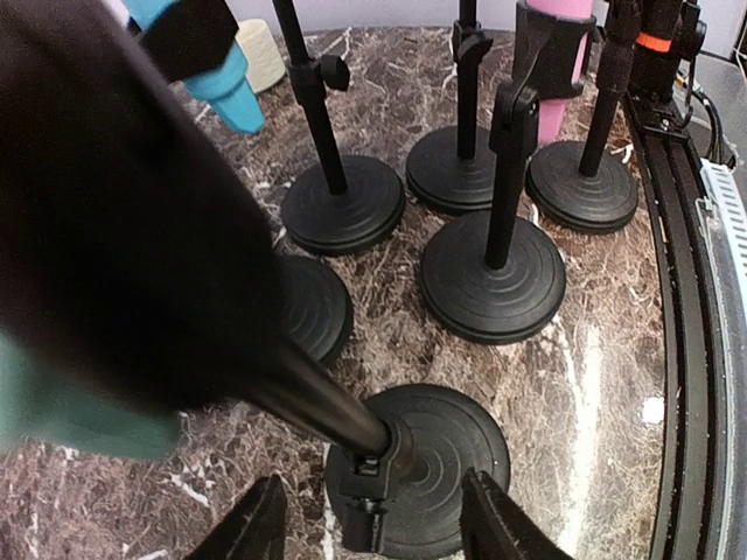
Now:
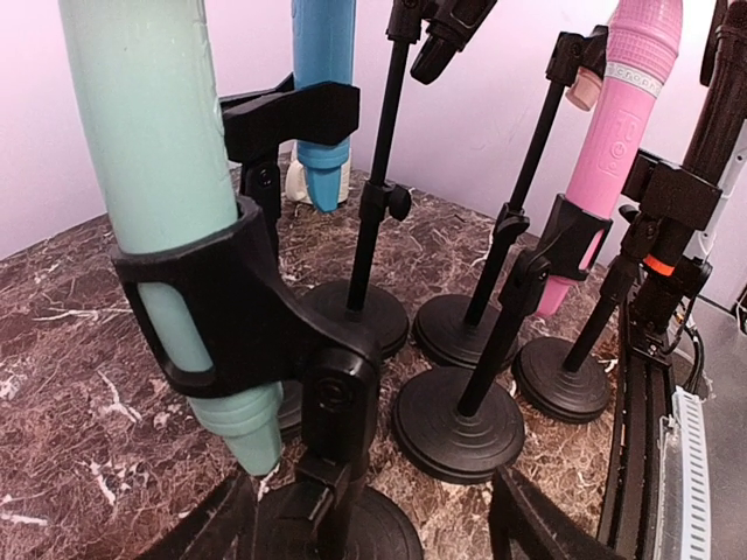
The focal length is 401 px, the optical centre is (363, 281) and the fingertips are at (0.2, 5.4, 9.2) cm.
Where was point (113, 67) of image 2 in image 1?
out of view
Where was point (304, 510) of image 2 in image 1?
[362, 542]
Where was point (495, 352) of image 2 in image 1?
[507, 194]
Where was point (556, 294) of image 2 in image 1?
[553, 118]
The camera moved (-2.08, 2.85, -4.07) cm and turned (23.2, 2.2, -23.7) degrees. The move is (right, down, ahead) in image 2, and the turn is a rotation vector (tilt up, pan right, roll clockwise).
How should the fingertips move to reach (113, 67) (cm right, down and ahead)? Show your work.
Match in image 1: out of view, so can't triangulate
Estimated depth ~ 6.1 cm
Right of the camera ~ -5.0 cm
Down from the camera ~ -4.2 cm
Offset = (right, down, depth) - fingertips = (-5.0, -4.2, 6.1) - (0.2, 5.4, 9.2) = (-5.2, -9.6, -3.1) cm
If I closed now, would that point be between the fingertips? no
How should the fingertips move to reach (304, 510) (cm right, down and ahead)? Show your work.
Match in image 1: (362, 542)
Lens distortion: significant, but it mostly cancels in the depth
Corrected for the turn = (362, 542) rotated by (-23.2, -2.2, 23.7) degrees = (140, 834)
Disparity in y = 834 - 510 = 324 px
Pixels from centre = 834 - 281 = 553 px
Depth = (focal length * move down - pixels from centre * move ahead) / disparity = (401 * 2.85 - 553 * (-4.07)) / 324 = (1142.85 - (-2250.71)) / 324 = 3393.56 / 324 = 10.5 cm
Right of the camera ~ -1.8 cm
Down from the camera ~ 6.8 cm
Offset = (right, down, depth) - fingertips = (-1.8, 6.8, 10.5) - (0.2, 5.4, 9.2) = (-2.0, 1.4, 1.3) cm
If I closed now, would that point be between the fingertips? maybe
